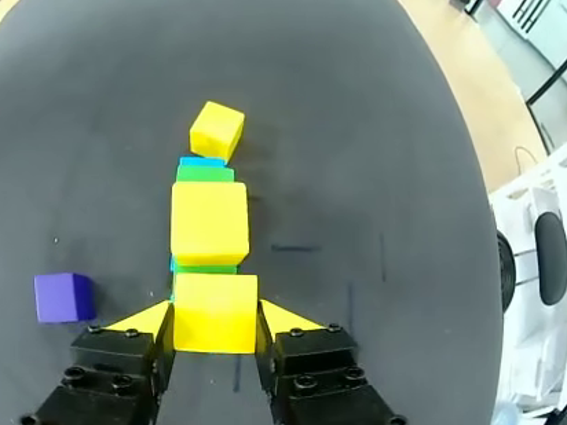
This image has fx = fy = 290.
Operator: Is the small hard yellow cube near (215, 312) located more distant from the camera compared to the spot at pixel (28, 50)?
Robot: nope
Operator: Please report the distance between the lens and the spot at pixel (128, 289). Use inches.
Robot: About 6.6 in.
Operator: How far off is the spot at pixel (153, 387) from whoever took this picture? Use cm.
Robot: About 6.9 cm from the camera.
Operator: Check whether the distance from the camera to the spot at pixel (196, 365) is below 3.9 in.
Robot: nope
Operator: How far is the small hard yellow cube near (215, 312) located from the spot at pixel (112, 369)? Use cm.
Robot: It's about 5.0 cm.
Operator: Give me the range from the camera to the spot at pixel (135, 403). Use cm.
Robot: Maybe 5.3 cm.
